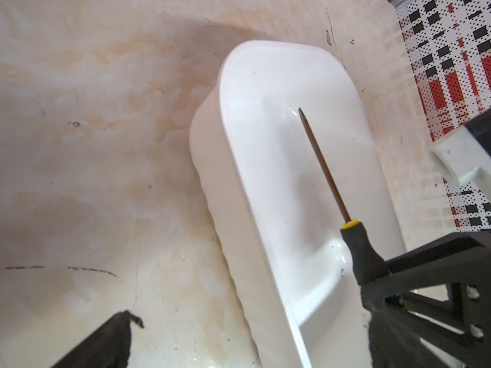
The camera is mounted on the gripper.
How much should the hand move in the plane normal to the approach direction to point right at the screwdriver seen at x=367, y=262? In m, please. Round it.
0.09 m to the right and 0.05 m down.
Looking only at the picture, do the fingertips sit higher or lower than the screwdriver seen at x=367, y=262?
Lower.
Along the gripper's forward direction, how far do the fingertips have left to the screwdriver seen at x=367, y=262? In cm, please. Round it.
About 8 cm.
